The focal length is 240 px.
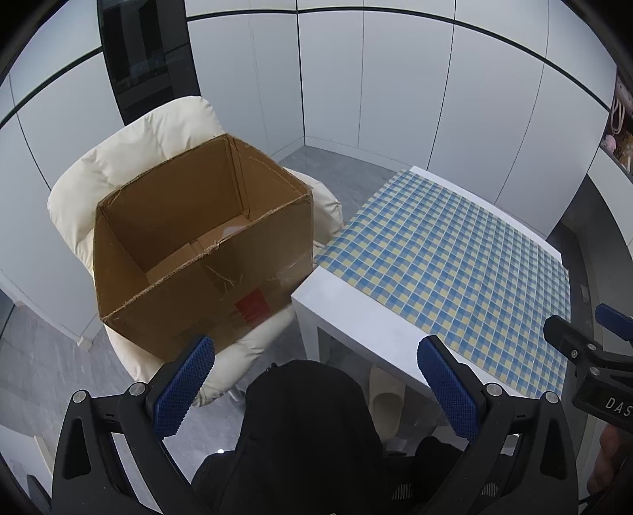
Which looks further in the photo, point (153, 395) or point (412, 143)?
point (412, 143)

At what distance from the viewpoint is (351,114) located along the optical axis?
1286 millimetres

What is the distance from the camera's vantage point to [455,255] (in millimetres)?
441

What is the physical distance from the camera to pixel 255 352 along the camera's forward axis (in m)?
0.414

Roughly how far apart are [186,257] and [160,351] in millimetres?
269

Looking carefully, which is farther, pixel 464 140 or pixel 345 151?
pixel 345 151

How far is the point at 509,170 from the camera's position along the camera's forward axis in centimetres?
92.7

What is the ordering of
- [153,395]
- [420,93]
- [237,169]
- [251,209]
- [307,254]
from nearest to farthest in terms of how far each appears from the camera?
[153,395]
[307,254]
[237,169]
[251,209]
[420,93]

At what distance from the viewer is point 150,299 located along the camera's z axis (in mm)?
211

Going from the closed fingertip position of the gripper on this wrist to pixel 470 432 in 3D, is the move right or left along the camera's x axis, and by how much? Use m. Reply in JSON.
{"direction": "right", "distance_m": 0.052}

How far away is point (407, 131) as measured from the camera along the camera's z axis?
1172mm

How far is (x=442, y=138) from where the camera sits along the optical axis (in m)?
1.074

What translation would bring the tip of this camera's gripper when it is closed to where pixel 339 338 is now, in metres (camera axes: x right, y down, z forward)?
(0.041, 0.083, 0.258)

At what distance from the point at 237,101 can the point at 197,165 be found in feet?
2.913

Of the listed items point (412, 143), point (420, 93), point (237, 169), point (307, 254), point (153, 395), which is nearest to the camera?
point (153, 395)

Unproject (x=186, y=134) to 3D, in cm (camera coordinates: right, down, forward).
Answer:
(-32.9, -34.3, 49.4)

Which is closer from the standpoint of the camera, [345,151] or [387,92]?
[387,92]

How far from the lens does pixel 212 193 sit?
47.9 centimetres

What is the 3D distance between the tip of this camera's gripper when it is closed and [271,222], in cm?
17.2

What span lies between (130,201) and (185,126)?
274 mm

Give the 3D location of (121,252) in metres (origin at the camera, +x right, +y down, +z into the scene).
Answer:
(-0.373, -0.030, 0.359)

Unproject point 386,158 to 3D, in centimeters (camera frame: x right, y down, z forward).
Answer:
(45.7, -69.7, 139.1)

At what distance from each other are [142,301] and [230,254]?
4.42 inches

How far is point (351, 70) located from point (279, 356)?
59.04 inches

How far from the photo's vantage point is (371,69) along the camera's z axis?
98.4 centimetres

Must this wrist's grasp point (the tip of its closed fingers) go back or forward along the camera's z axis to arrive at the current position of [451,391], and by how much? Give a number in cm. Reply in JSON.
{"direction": "back", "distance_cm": 5.9}

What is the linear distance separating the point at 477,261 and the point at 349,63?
129.8 centimetres
